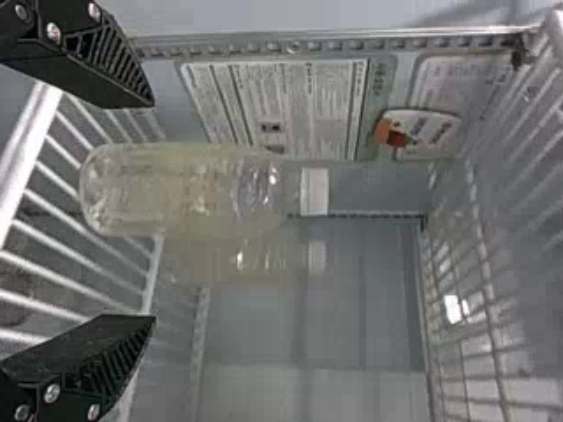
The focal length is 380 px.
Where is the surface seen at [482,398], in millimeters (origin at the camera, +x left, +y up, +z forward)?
(-159, -148, 296)

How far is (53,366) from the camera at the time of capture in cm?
11.6

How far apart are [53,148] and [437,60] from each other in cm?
25.2

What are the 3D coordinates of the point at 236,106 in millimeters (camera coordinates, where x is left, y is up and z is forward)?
(38, 89, 325)

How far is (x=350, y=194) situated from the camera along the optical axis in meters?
0.452

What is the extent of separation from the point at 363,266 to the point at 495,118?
0.268 m

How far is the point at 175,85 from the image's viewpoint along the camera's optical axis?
1.001 ft

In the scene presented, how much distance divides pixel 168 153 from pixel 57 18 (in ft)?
0.385

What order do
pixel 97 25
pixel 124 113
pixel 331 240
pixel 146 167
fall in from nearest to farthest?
pixel 97 25 < pixel 146 167 < pixel 124 113 < pixel 331 240

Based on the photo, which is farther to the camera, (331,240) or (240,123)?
(331,240)

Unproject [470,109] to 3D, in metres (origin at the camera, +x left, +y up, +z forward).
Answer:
(-0.155, 0.083, 0.308)

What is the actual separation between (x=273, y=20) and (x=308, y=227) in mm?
322

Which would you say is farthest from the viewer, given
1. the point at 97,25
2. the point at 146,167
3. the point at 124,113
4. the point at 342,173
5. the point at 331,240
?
the point at 331,240

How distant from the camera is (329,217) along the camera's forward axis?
51.4cm

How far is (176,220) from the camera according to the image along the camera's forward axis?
232 millimetres

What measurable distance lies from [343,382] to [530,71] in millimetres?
362

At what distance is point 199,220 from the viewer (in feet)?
0.757

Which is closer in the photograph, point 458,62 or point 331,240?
point 458,62

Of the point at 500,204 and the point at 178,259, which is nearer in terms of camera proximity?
the point at 500,204

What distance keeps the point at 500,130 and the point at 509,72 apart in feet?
0.134

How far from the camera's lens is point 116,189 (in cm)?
23.3

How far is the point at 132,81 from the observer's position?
0.164 metres

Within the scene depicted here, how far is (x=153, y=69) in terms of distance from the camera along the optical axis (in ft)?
0.950
